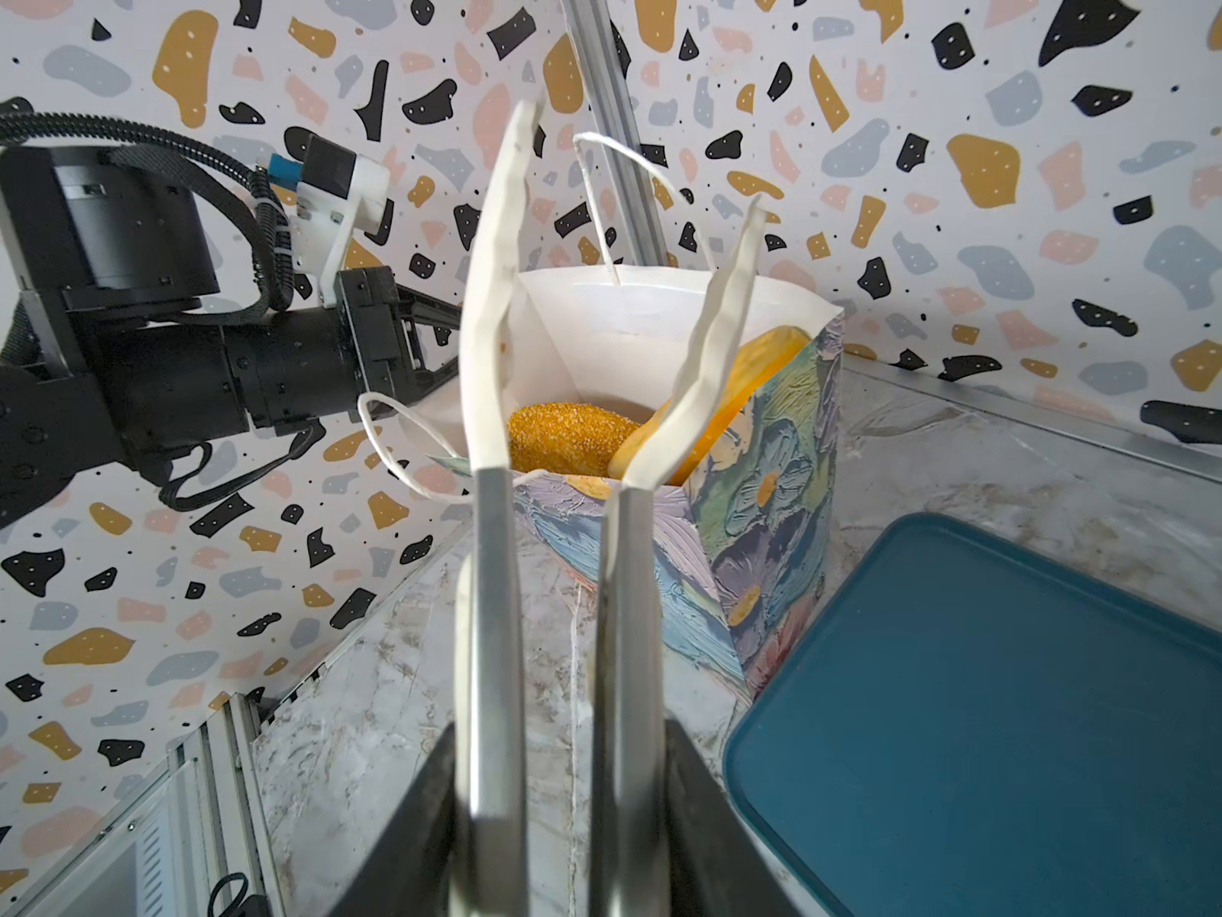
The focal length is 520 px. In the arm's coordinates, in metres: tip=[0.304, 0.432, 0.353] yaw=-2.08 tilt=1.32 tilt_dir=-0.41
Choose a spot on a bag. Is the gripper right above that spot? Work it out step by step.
Bag: at (602, 322)
Going straight down, the gripper lands at: (557, 747)
Offset right in the image ≈ 0.001 m
Offset up in the image ≈ 0.281 m
Image right, in the arm's axes = (cos(yaw), sin(yaw)) = (cos(-2.08), sin(-2.08)) = (-0.487, -0.873)
Image up, in the arm's axes = (-sin(yaw), cos(yaw)) = (0.873, -0.487)
Move = offset right × image right + offset up × image up = 0.001 × (-0.487, -0.873) + 0.281 × (0.873, -0.487) = (0.245, -0.138) m
Target = tip + move = (0.304, 0.432) + (0.245, -0.138) = (0.549, 0.294) m
Length of the move = √(0.245² + (-0.138)²) = 0.281 m
Lined up (within 0.02 m)? 0.281 ≥ 0.02, so no
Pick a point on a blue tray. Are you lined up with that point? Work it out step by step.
Blue tray: at (1004, 743)
Going straight down, the gripper lands at: (557, 747)
Offset right in the image ≈ 0.170 m
Offset up in the image ≈ 0.083 m
Image right, in the arm's axes = (cos(yaw), sin(yaw)) = (cos(-2.08), sin(-2.08)) = (-0.487, -0.873)
Image up, in the arm's axes = (-sin(yaw), cos(yaw)) = (0.873, -0.487)
Move = offset right × image right + offset up × image up = 0.170 × (-0.487, -0.873) + 0.083 × (0.873, -0.487) = (-0.010, -0.189) m
Target = tip + move = (0.304, 0.432) + (-0.010, -0.189) = (0.294, 0.243) m
Length of the move = √((-0.010)² + (-0.189)²) = 0.189 m
Lined up (within 0.02 m)? 0.189 ≥ 0.02, so no
